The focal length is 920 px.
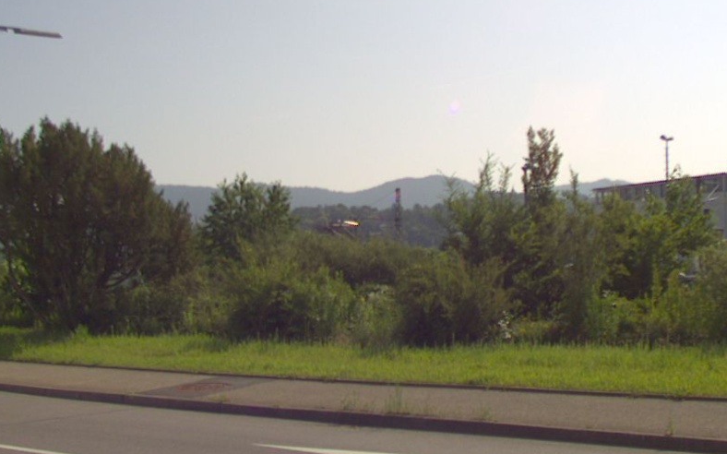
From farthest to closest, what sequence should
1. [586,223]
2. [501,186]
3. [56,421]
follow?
[501,186] → [586,223] → [56,421]

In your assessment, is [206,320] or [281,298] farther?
[206,320]

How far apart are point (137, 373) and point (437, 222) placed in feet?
24.0

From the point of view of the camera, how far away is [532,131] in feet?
68.8

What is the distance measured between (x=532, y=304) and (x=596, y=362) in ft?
18.8

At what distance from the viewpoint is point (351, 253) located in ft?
74.6

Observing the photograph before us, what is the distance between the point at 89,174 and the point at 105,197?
1.35 m

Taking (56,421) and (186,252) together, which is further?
(186,252)

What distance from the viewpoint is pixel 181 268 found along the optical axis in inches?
978

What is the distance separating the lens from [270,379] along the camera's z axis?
46.8 ft

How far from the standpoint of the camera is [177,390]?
1382cm

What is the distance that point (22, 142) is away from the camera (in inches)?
1006

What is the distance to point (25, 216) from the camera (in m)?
22.6

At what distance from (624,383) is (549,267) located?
884 cm

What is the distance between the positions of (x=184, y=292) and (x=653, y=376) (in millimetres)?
13994

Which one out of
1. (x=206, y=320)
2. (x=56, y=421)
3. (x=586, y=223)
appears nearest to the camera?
(x=56, y=421)

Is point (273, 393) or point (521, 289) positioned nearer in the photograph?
point (273, 393)

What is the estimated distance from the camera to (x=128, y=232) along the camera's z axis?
904 inches

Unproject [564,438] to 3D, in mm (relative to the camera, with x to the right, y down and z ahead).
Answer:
(2048, 2107, 9424)

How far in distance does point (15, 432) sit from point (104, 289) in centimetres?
1467

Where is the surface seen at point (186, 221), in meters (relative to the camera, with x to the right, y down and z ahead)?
(-4.81, -0.14, 24.87)

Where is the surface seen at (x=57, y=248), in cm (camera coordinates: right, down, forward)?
(-835, 59, 2472)

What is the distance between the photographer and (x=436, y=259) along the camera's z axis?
2122cm
